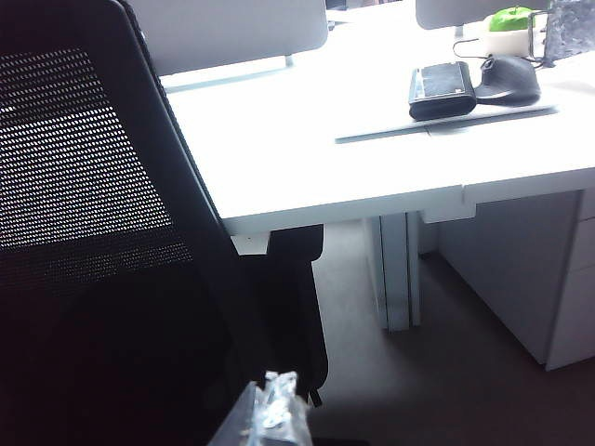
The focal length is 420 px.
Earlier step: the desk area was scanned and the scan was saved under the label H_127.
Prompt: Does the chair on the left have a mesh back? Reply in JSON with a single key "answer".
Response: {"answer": "yes"}

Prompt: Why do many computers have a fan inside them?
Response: A fan moves air through the computer to keep its parts from overheating.

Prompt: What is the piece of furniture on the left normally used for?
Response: Sitting on

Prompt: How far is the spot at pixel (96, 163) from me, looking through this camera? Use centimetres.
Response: 36.5 cm.

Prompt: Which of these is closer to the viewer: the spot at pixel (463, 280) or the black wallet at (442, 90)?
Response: The black wallet at (442, 90).

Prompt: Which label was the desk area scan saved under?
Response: The scan was saved under the label H_127.

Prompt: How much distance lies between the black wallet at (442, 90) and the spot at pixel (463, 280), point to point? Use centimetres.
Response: 103.2 cm.

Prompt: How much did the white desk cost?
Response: Can't tell from the photo

